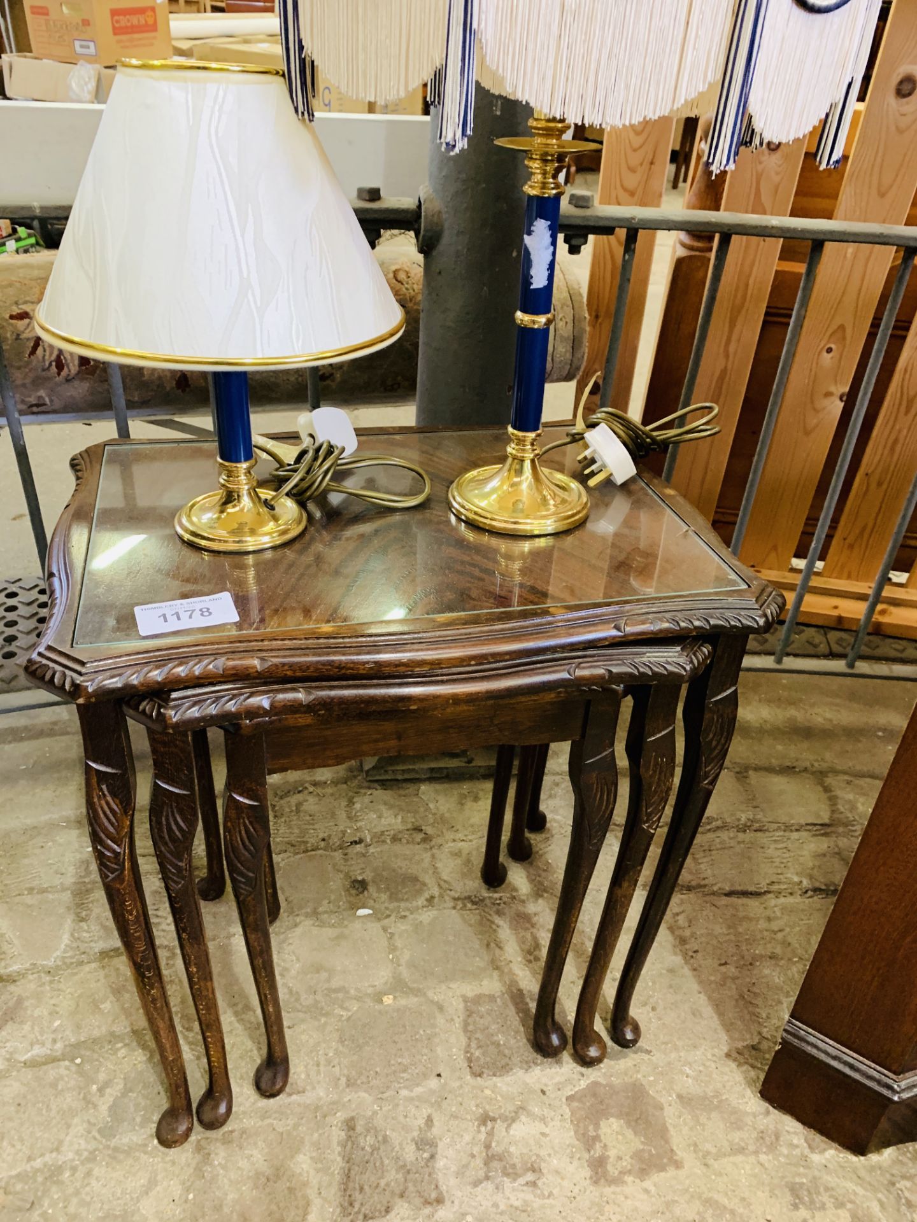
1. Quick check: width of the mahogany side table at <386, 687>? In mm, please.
533
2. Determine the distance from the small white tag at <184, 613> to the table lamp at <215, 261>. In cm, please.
24.4
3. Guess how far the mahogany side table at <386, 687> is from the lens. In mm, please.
817
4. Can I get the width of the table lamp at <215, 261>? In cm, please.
21.5
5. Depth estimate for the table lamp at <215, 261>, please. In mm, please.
760
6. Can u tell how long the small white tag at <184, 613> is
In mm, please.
71
